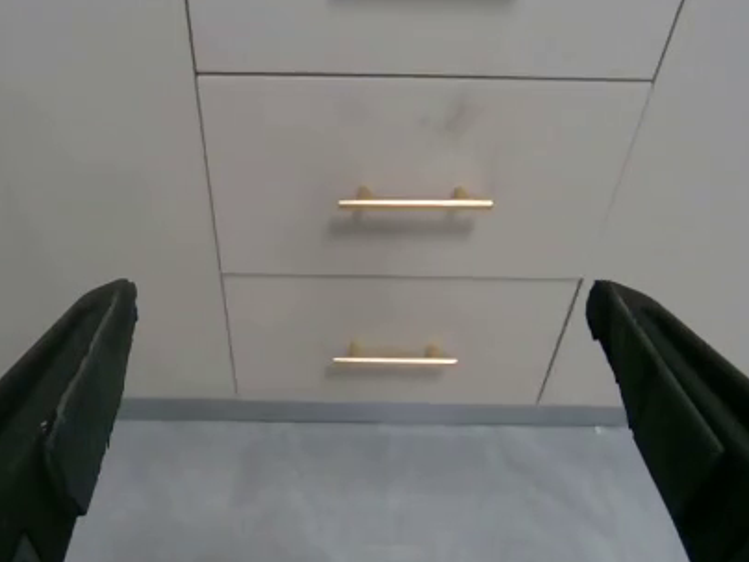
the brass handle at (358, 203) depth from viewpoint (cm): 63
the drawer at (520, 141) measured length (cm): 42
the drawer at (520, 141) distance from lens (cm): 60
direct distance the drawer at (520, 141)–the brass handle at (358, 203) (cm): 17
